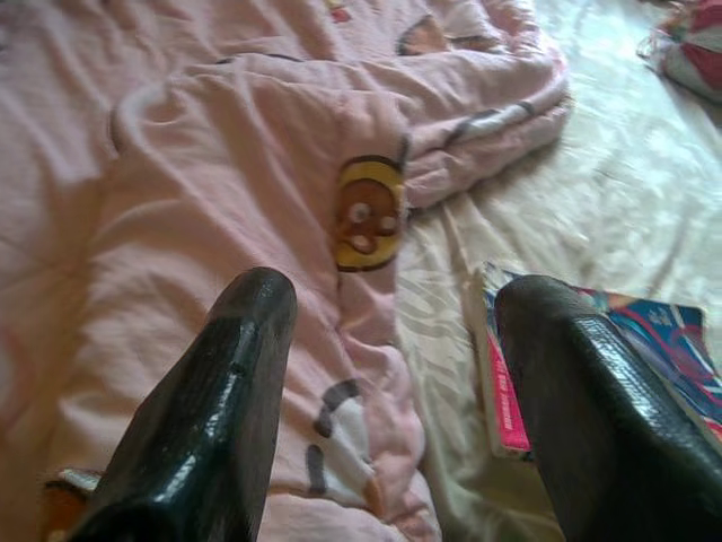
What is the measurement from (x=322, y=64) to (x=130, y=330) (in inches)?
11.08

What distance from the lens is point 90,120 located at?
0.355 m

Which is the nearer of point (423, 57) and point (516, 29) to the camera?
point (423, 57)

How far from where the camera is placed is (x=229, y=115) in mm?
287

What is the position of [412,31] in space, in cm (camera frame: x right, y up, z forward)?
(7.0, 32.9, 62.1)

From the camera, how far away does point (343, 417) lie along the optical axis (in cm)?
24.1

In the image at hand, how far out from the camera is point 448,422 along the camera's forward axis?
0.982 ft

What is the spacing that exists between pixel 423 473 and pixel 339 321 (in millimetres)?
108

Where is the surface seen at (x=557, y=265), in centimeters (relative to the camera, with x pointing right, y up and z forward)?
(18.4, 0.4, 42.3)

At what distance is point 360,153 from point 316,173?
0.031 metres

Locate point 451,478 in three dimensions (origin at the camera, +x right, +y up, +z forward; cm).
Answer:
(5.7, -13.0, 28.4)

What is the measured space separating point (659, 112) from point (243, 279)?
86.0 cm

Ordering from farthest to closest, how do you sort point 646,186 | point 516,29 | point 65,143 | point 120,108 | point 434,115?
point 516,29, point 646,186, point 434,115, point 65,143, point 120,108

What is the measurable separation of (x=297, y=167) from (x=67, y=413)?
177 mm

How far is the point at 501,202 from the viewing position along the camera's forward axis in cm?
45.9

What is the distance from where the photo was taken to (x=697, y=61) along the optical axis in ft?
2.584

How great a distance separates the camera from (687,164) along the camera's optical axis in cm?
64.1

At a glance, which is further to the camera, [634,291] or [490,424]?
[634,291]

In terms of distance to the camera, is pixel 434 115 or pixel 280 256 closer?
pixel 280 256

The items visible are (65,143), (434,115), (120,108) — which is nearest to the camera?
(120,108)

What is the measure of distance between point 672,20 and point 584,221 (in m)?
0.632

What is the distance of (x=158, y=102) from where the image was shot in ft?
0.948

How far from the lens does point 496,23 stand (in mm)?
698
